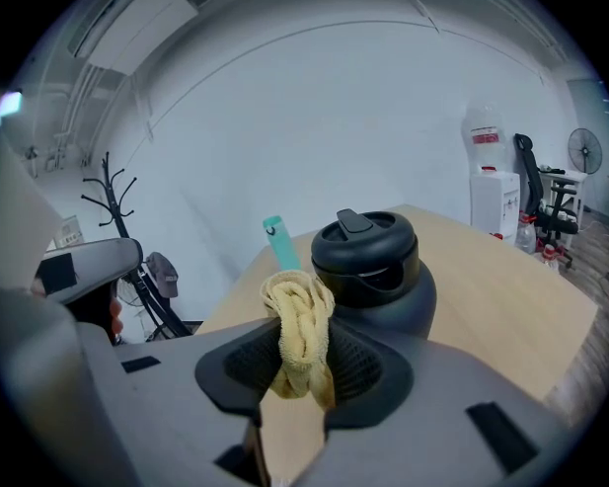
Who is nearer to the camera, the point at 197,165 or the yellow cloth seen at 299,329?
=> The yellow cloth seen at 299,329
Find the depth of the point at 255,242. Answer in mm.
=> Approx. 1106 mm
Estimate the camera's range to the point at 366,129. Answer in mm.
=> Approx. 753 mm
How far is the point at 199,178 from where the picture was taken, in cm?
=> Approx. 96.8 cm
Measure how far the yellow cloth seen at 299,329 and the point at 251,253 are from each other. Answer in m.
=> Approx. 1.126 m
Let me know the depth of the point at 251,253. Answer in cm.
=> Approx. 114.2 cm
